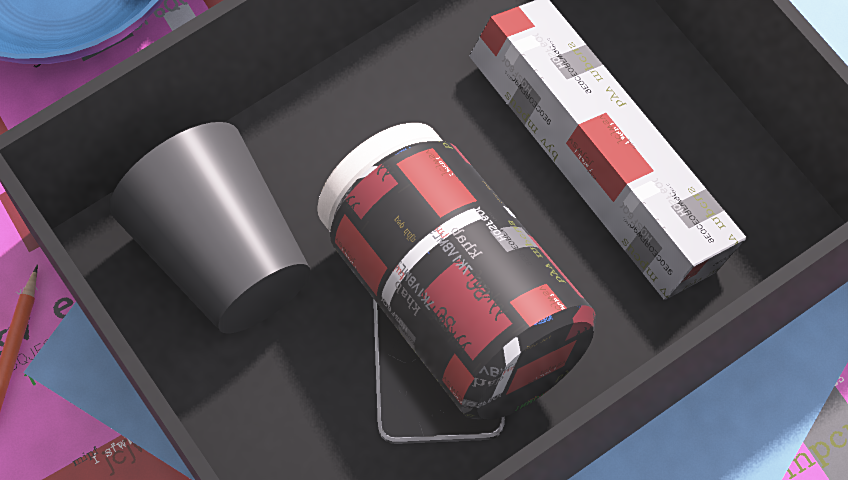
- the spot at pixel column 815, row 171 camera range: 99.4 centimetres.
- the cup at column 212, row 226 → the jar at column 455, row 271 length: 13.7 centimetres.
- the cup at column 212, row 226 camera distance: 91.6 centimetres.
